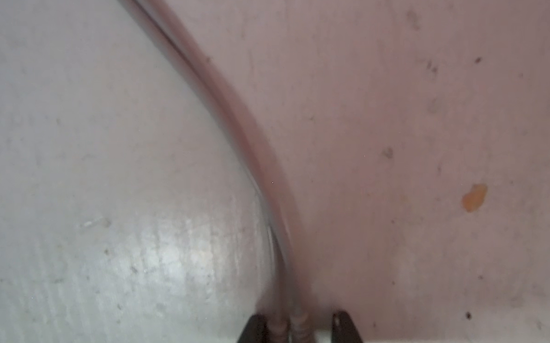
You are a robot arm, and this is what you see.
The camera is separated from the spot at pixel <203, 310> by 10 cm.
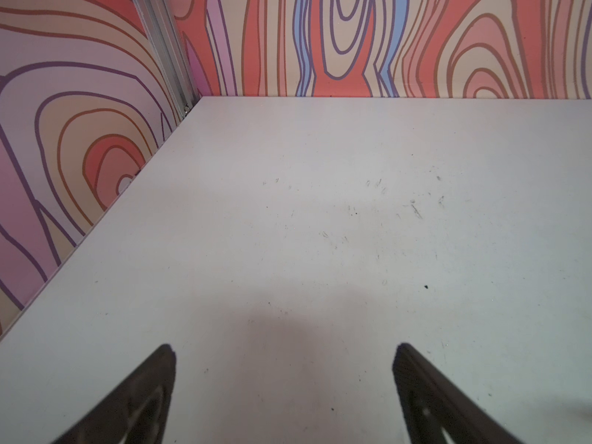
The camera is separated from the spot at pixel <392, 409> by 8 cm.
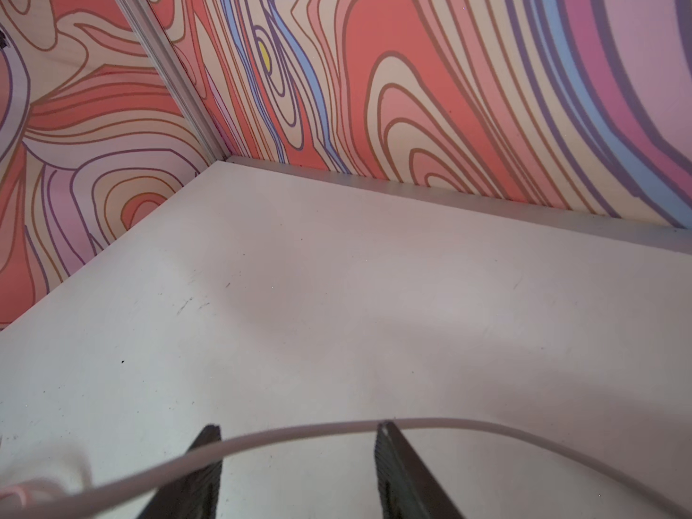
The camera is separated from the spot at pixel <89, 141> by 48 cm.
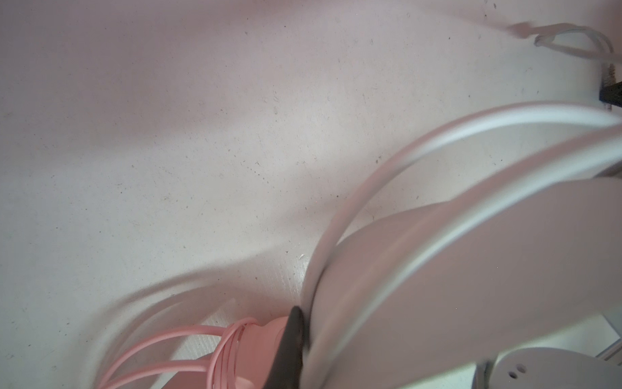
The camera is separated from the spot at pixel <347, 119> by 22 cm.
